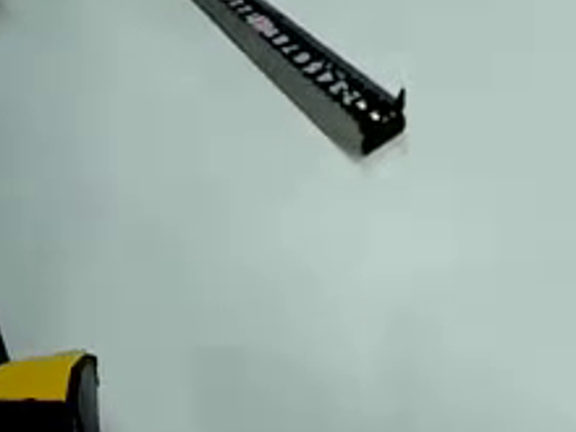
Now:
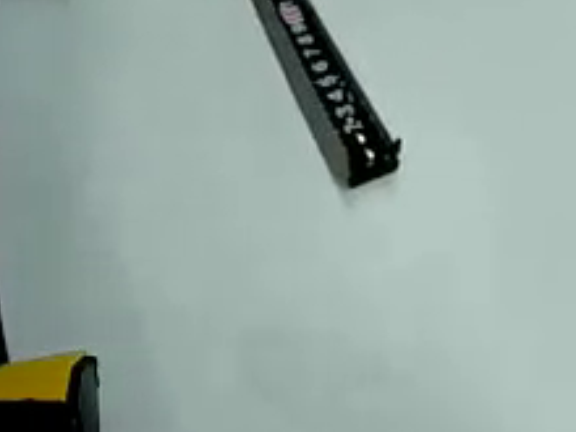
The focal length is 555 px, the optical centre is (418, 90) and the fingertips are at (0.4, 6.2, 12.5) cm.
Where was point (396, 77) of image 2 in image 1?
[376, 54]
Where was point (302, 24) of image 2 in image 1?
[273, 28]
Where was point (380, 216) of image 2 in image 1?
[394, 172]
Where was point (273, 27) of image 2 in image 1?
[244, 39]
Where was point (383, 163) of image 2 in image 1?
[391, 122]
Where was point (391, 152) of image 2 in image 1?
[395, 109]
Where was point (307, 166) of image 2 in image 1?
[309, 144]
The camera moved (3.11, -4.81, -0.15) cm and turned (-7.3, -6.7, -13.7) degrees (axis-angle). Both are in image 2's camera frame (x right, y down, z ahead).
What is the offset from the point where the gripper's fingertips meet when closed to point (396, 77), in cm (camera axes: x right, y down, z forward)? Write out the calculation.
Match in image 1: (376, 54)
Lens distortion: small
With the camera's turn undone = (376, 54) rotated by (7.3, 6.7, 13.7) degrees = (459, -19)
Parallax in y = -19 - 77 = -96 px
Pixels from centre = -19 - 90 = -109 px
Depth = (focal length * move down - pixels from centre * move ahead) / parallax = (555 * (-4.81) - (-109) * (-0.15)) / (-96) = (-2669.55 - 16.35) / (-96) = -2685.9 / (-96) = 28.0 cm
Right of the camera = (x - centre x) * depth / focal length = (396 - 418) * 28.0 / 555 = -1.1 cm
Down from the camera = (y - centre y) * depth / focal length = (77 - 90) * 28.0 / 555 = -0.7 cm
From the fingertips = (right, down, depth) - fingertips = (-1.1, -0.7, 28.0) - (0.4, 6.2, 12.5) = (-1.5, -6.9, 15.5) cm
Between the fingers? no
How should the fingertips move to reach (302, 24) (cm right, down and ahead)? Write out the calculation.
Match in image 1: (273, 28)
Lens distortion: small
With the camera's turn undone = (273, 28) rotated by (7.3, 6.7, 13.7) degrees = (364, -68)
Parallax in y = -68 - 24 = -92 px
Pixels from centre = -68 - 90 = -158 px
Depth = (focal length * move down - pixels from centre * move ahead) / parallax = (555 * (-4.81) - (-158) * (-0.15)) / (-92) = (-2669.55 - 23.7) / (-92) = -2693.25 / (-92) = 29.3 cm
Right of the camera = (x - centre x) * depth / focal length = (302 - 418) * 29.3 / 555 = -6.1 cm
Down from the camera = (y - centre y) * depth / focal length = (24 - 90) * 29.3 / 555 = -3.5 cm
From the fingertips = (right, down, depth) - fingertips = (-6.1, -3.5, 29.3) - (0.4, 6.2, 12.5) = (-6.5, -9.7, 16.8) cm
Between the fingers? no
